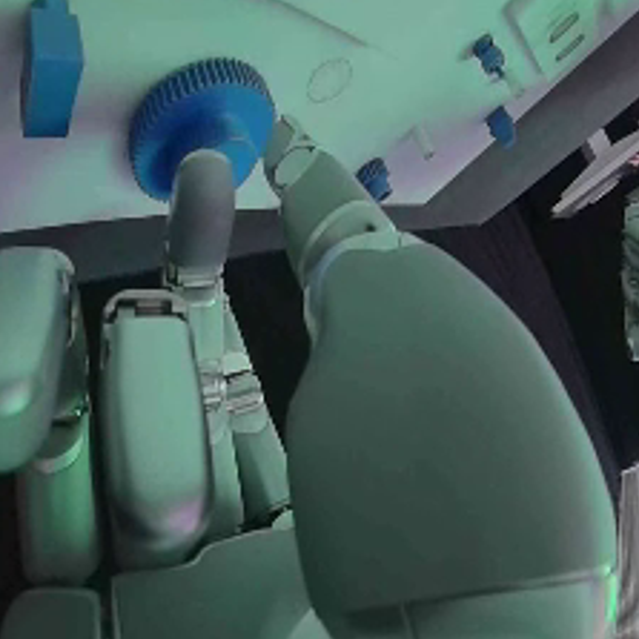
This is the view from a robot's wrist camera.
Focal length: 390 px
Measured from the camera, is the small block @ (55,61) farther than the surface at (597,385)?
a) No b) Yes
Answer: a)
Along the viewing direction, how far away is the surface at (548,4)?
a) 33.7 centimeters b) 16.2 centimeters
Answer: b)
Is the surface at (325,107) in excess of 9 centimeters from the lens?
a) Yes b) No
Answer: a)
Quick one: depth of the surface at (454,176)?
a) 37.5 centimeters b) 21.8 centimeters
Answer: a)
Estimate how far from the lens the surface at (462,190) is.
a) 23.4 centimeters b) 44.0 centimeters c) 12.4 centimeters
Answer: b)
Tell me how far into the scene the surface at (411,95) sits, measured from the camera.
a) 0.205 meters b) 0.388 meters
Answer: a)
